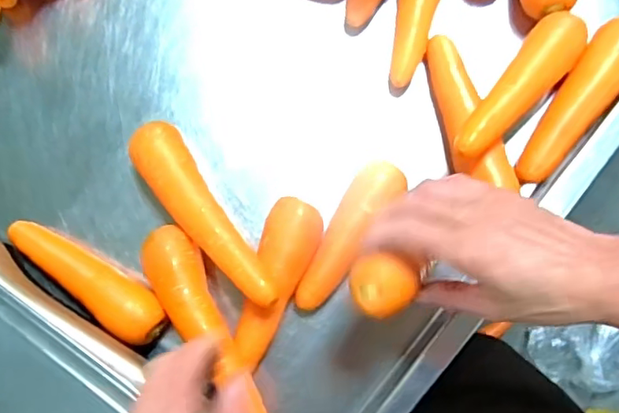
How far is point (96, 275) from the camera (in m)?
0.472
